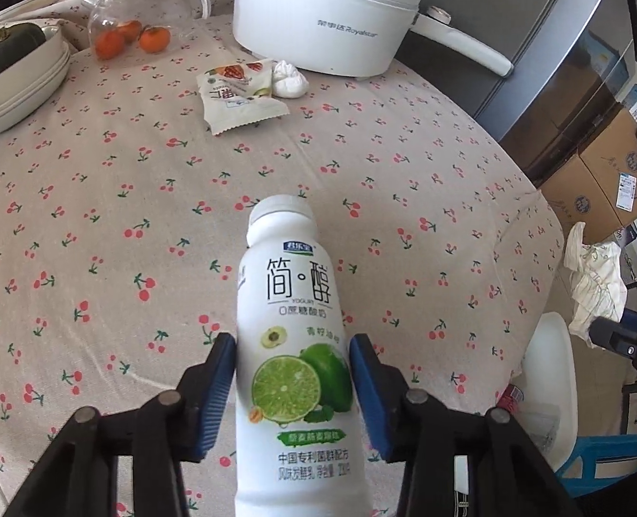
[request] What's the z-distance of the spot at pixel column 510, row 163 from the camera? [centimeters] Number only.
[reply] 33.2
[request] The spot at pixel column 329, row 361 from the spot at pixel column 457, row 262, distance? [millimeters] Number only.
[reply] 168
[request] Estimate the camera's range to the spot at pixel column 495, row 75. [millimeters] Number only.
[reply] 387
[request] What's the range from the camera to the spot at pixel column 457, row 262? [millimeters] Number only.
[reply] 221
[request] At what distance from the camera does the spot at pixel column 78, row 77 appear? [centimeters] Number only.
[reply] 21.3
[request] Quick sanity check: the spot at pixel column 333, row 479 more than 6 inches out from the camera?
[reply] no
